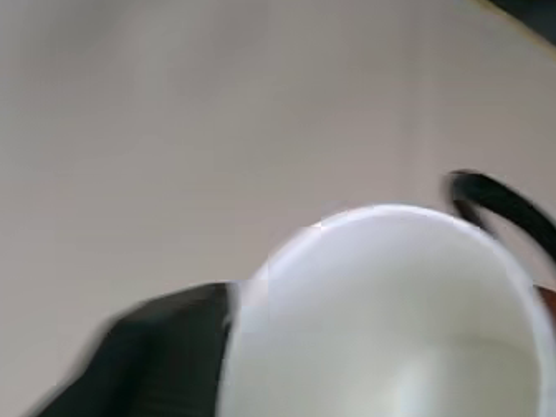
Given pixel (426, 237) and pixel (452, 98), return the one closer to the camera. Reply in plain English.
Answer: Of pixel (426, 237) and pixel (452, 98), the camera is closer to pixel (426, 237).
Given pixel (424, 397) and pixel (182, 409), return the one closer to the camera. Reply in plain English.
Answer: Of pixel (424, 397) and pixel (182, 409), the camera is closer to pixel (182, 409).
Please compute the straight-line distance between pixel (422, 40) and pixel (389, 146). (Unit: millimetres) Reply in plain English.
Answer: Pixel (422, 40) and pixel (389, 146) are 56 mm apart.
Give me the direct distance from pixel (426, 237) to pixel (182, 409). (Unit: millimetres) Reply in plain English.
Answer: Pixel (182, 409) lies at a distance from pixel (426, 237) of about 89 mm.
What is the depth value of pixel (517, 40), in millimetres? Reply in plain English.
Answer: The depth of pixel (517, 40) is 281 mm.
